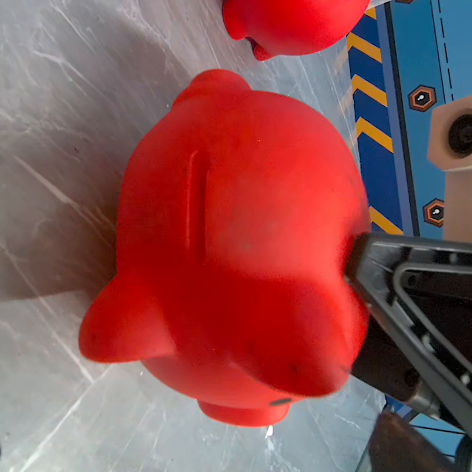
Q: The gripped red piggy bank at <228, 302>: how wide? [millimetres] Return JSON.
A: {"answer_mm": 89}
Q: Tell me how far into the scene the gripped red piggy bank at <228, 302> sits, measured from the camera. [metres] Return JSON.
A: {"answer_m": 0.119}
